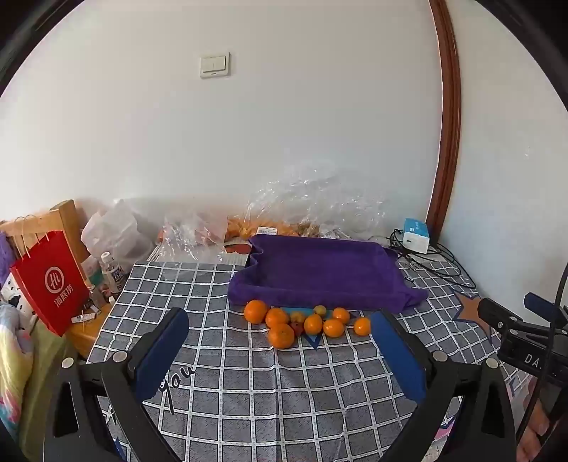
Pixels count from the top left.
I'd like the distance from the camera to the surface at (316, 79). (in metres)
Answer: About 0.490 m.
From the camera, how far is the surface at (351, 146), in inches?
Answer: The camera is 23.4 in from the surface at (351, 146).
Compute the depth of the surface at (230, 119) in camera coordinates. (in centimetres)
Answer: 54.0 cm, roughly.
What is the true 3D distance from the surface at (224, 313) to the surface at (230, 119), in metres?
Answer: ~0.515 m
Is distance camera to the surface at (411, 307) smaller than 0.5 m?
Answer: yes
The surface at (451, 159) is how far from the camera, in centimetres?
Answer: 55.5 cm, roughly.
